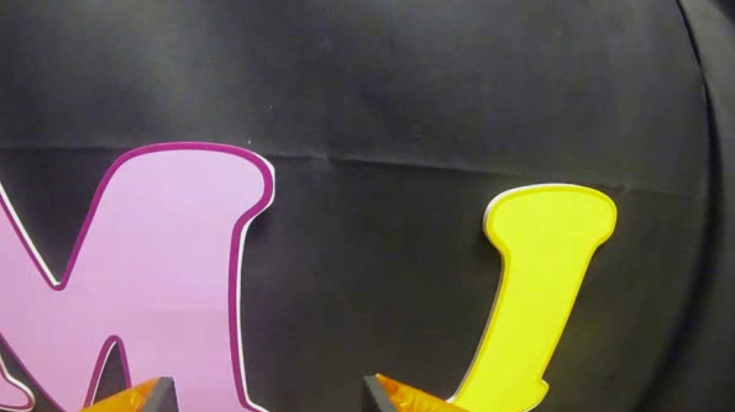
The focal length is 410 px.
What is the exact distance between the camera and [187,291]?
0.839 ft

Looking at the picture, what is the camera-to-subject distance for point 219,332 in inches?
10.49

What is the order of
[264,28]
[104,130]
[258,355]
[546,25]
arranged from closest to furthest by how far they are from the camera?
1. [104,130]
2. [264,28]
3. [258,355]
4. [546,25]

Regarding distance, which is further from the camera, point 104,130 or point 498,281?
point 498,281

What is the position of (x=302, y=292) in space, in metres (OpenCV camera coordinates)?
(-0.046, 0.072, 0.283)

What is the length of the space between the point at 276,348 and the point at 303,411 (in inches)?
3.17

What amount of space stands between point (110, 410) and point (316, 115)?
0.237 meters

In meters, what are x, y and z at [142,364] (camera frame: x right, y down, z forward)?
(-0.168, 0.143, 0.252)

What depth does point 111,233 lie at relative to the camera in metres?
0.236

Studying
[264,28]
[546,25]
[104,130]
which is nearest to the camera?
[104,130]

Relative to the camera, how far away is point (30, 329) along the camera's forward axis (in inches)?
8.71

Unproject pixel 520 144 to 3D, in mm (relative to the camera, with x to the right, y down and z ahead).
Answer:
(132, -57, 316)

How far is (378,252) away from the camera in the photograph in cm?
29.5

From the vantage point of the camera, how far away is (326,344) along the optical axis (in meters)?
0.295

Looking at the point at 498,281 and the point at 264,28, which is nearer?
the point at 264,28

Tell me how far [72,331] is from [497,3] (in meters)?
0.480

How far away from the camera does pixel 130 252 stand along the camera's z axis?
241 mm

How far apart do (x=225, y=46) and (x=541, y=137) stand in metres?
0.268

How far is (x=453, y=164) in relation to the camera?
0.988ft

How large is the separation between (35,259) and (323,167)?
0.233 meters

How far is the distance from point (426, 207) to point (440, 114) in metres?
0.081

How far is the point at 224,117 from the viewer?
0.834 ft
